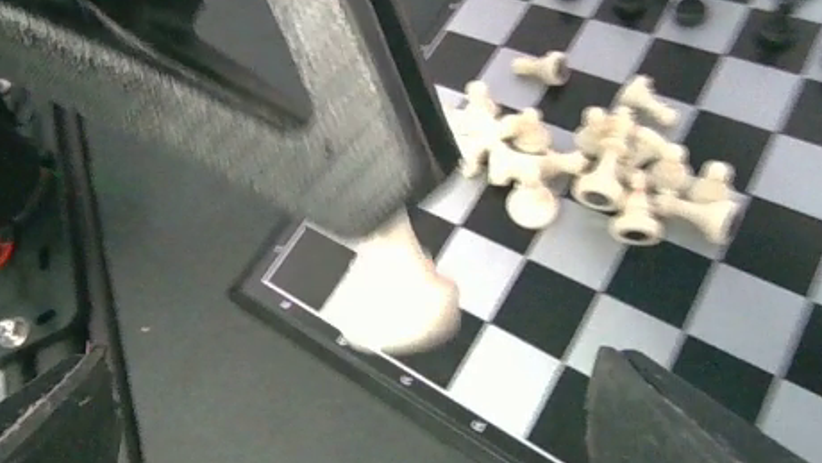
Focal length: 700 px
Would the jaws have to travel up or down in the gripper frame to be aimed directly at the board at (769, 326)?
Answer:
Move the gripper down.
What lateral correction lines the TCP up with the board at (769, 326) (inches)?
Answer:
It's 5.9 in right.
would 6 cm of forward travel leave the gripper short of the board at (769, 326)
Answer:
Yes
